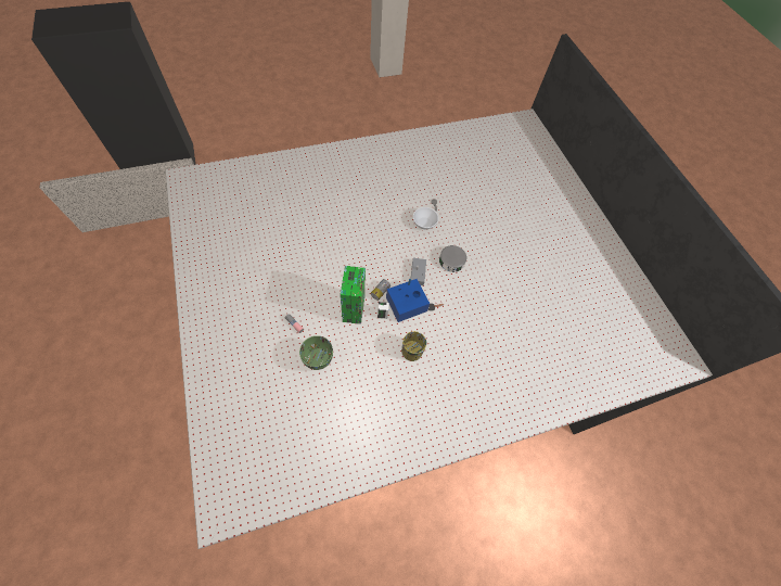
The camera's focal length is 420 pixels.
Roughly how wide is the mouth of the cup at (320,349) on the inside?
roughly 9 cm
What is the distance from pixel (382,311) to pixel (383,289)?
roughly 9 cm
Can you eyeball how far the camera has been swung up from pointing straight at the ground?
roughly 29 degrees
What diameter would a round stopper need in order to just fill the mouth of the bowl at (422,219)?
roughly 8 cm
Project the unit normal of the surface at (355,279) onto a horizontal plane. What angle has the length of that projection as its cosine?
roughly 90 degrees
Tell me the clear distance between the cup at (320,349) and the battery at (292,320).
roughly 6 cm
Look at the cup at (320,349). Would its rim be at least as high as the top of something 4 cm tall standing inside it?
yep
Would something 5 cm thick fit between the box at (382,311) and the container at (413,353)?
yep
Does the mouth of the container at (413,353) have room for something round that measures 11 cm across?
nope
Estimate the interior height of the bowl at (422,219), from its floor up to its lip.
roughly 3 cm
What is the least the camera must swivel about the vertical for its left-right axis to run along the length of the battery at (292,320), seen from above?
roughly 45 degrees
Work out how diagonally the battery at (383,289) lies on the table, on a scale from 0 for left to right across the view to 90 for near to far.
roughly 54 degrees
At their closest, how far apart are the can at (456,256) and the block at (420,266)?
roughly 5 cm
